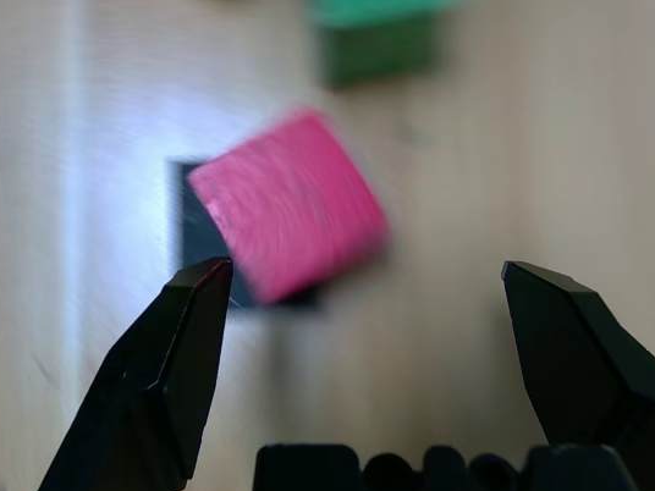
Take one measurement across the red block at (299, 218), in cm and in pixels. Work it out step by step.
Actual size: about 4.4 cm
Opposite edges: (253, 137), (332, 276)
Apparent size = sqrt((332 - 253)^2 + (276 - 137)^2) = 160 px
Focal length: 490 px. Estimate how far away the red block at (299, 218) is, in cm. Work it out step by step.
Distance = focal length * actual size / apparent size = 490 * 4.4 / 160 = 13.5 cm
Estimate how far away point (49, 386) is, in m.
0.159
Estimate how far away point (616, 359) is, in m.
0.083
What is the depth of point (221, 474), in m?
0.157
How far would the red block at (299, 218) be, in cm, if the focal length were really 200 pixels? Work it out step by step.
Distance = focal length * actual size / apparent size = 200 * 4.4 / 160 = 5.5 cm
